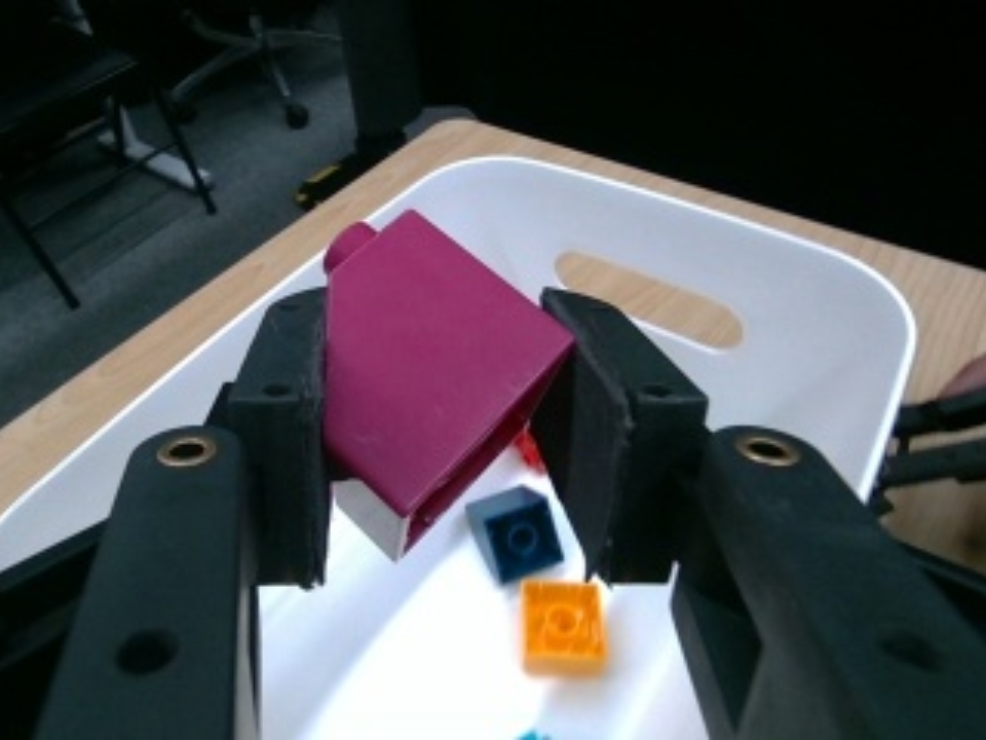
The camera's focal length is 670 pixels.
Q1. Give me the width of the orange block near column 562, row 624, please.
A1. 3.2 cm or so.

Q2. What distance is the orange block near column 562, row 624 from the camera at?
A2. Looks like 27.4 cm.

